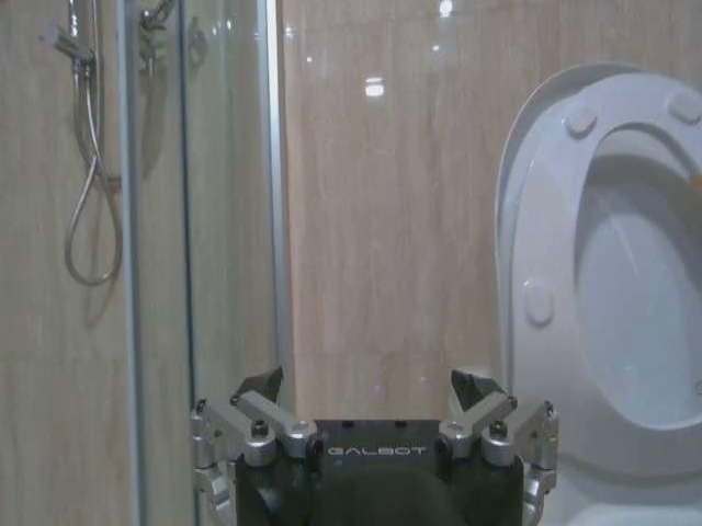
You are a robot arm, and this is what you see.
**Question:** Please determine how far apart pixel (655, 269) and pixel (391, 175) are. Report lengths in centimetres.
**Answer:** 47

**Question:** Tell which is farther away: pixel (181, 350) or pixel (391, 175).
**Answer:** pixel (391, 175)

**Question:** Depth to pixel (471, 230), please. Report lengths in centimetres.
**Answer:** 77

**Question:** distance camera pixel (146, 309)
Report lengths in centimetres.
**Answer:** 42

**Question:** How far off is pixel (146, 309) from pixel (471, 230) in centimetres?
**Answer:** 62

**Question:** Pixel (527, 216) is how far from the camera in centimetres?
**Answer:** 44

